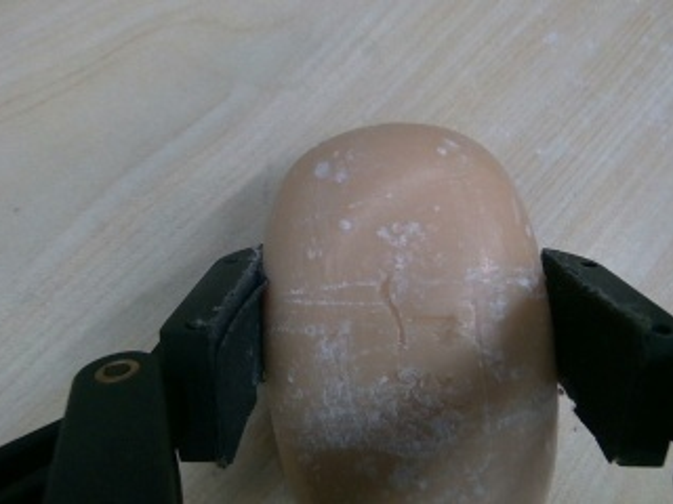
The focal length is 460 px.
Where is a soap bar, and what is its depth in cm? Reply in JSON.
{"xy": [411, 372], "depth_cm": 7.7}
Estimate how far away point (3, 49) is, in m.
0.12
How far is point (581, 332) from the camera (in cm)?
8.1
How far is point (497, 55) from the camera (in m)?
0.14
